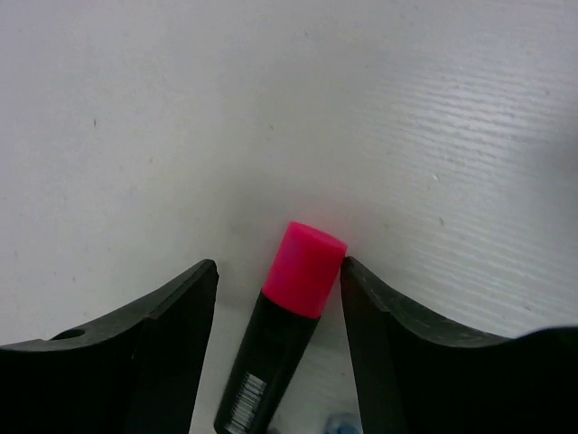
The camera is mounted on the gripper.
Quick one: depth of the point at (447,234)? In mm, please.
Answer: It's 136mm away.
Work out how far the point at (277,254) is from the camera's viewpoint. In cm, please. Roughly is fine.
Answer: It's roughly 14cm from the lens.
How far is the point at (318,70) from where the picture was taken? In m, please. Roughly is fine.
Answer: Somewhere near 0.15m.
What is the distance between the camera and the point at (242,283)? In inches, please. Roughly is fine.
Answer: I'd estimate 6in.
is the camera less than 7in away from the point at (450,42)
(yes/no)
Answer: Yes.
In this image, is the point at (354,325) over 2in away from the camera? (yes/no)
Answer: Yes.
